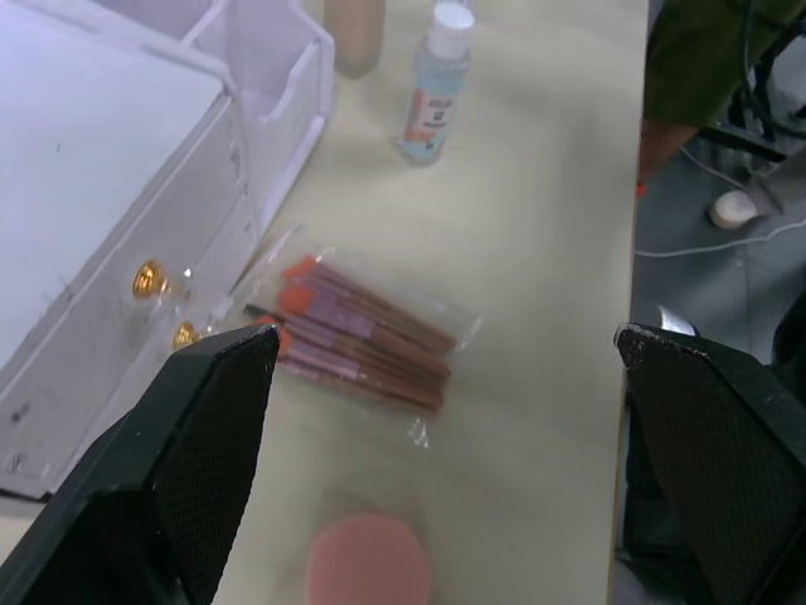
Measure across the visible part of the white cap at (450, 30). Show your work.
Physical span ≈ 2.1 cm
Opposite edges: (432, 26), (468, 34)
Apparent span = sqrt((468 - 432)^2 + (34 - 26)^2) = 37 px
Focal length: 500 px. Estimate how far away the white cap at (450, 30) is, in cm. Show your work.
Distance from the camera = focal length * physical span / apparent span = 500 * 2.1 / 37 = 28.4 cm
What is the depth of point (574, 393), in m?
0.281
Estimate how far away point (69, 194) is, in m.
0.156
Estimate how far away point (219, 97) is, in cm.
18.9
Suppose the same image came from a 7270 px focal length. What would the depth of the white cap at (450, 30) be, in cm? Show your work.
Distance from the camera = focal length * physical span / apparent span = 7270 * 2.1 / 37 = 412.6 cm
